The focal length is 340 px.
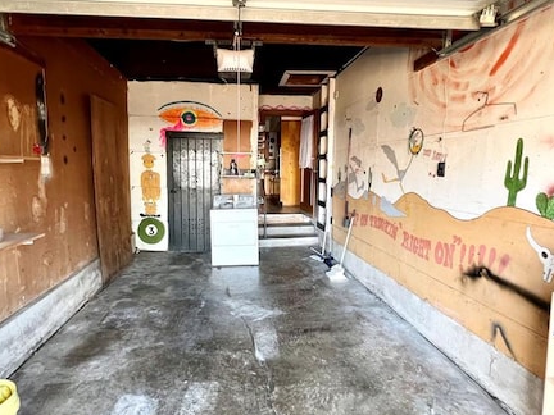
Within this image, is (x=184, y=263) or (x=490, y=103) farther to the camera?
(x=184, y=263)

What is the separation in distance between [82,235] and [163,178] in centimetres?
211

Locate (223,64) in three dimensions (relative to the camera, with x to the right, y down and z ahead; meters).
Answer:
(-0.45, -1.18, 2.81)

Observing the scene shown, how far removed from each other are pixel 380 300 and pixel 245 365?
6.28 ft

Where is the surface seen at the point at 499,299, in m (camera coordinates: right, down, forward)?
(1.41, 0.58, 2.32)

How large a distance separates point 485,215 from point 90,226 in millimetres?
3865

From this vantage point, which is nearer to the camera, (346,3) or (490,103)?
(346,3)

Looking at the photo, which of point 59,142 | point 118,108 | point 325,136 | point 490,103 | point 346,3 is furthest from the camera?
point 325,136

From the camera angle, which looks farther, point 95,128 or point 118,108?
point 118,108

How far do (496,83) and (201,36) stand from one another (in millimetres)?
2045

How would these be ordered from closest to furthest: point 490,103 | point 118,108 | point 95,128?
point 490,103, point 95,128, point 118,108

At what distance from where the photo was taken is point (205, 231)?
19.3ft

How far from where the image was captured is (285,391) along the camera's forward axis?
7.49ft

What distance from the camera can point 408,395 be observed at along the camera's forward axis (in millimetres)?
2301

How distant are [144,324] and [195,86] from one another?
13.0ft

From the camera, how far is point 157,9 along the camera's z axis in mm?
1889

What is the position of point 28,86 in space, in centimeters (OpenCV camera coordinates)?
(-205, -100, 268)

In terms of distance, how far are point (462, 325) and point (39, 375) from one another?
10.0ft

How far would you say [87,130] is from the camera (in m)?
3.88

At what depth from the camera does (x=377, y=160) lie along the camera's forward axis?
13.2 ft

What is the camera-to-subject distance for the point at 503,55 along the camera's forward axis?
7.47ft

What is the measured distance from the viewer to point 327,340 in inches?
117

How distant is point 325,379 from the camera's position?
242 cm
